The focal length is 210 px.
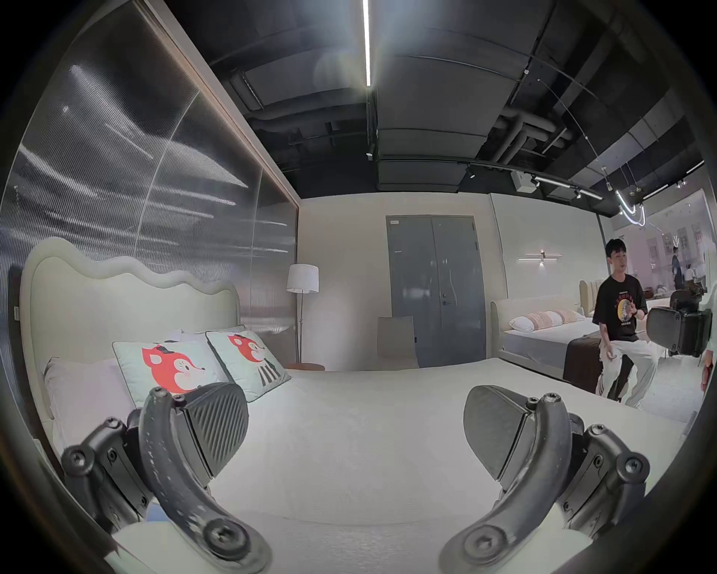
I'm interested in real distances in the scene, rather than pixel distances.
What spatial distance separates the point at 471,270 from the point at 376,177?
200.7 centimetres

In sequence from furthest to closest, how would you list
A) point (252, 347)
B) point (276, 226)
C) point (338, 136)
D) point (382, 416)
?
point (338, 136), point (276, 226), point (252, 347), point (382, 416)

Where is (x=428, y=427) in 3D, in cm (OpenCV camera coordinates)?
(23.6, 47.7, 59.0)

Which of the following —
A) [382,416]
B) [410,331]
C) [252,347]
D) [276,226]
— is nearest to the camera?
[382,416]

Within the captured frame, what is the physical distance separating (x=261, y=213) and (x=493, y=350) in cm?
360.5

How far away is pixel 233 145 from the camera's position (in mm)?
1449

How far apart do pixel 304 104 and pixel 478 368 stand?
3.334m

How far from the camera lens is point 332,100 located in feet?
6.534

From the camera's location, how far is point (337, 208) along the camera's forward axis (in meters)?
3.189

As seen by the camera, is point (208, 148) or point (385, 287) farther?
point (385, 287)

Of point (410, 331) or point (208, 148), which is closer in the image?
point (208, 148)

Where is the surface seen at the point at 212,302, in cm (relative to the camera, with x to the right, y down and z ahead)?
(-97.9, 11.0, 120.5)

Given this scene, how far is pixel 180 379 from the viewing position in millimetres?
496

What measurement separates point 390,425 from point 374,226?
9.293 feet

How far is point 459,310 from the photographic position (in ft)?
9.439

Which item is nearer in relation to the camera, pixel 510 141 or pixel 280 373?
pixel 280 373

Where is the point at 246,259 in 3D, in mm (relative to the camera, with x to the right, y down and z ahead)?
(-1043, -254, 1784)

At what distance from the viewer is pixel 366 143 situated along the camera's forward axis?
9.947ft

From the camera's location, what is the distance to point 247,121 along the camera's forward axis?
217.3cm

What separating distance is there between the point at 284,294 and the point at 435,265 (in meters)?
2.152

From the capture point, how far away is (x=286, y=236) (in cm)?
277.7

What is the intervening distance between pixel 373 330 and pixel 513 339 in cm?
194.4

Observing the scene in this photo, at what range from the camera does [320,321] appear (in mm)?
2991
